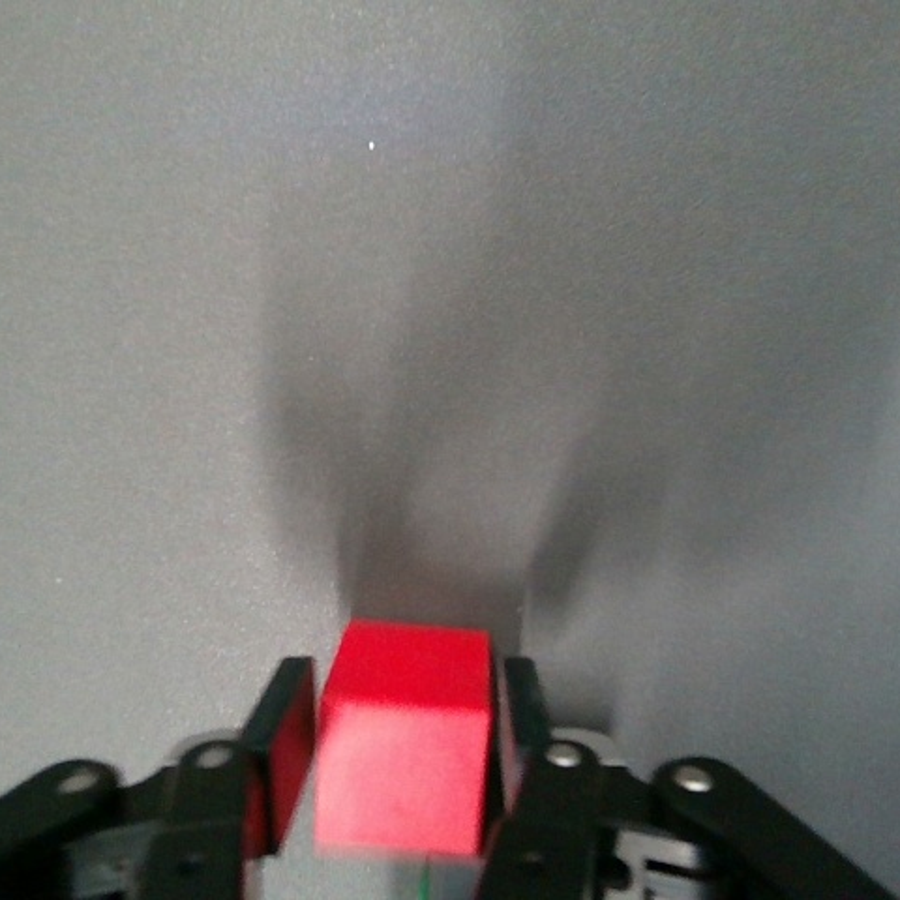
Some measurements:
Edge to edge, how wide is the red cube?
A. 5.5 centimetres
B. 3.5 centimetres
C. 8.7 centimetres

B

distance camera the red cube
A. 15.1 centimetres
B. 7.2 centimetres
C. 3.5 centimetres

A

